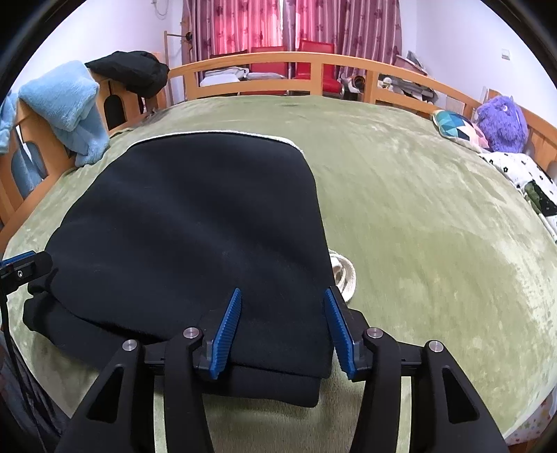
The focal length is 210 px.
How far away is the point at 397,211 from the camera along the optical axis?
0.27m

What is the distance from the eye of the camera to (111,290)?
0.361 ft

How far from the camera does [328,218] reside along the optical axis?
256 millimetres

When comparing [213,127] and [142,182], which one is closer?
[142,182]

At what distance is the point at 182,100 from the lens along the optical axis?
1.87 metres

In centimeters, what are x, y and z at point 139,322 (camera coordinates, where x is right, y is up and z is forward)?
(-8.5, -5.0, 9.9)

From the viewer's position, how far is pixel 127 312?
0.10 meters

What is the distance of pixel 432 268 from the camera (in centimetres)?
19.8

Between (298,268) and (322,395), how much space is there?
0.09 meters

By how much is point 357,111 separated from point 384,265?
0.76m

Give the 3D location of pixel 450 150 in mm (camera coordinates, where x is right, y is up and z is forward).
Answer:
(575, 300, 525)

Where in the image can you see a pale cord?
(343,275)

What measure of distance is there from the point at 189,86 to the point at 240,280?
1.19 m

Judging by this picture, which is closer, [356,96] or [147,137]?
[147,137]

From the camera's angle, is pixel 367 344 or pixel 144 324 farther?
pixel 144 324

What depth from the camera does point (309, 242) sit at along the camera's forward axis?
147mm

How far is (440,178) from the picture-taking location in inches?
14.30

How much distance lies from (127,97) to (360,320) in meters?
1.20
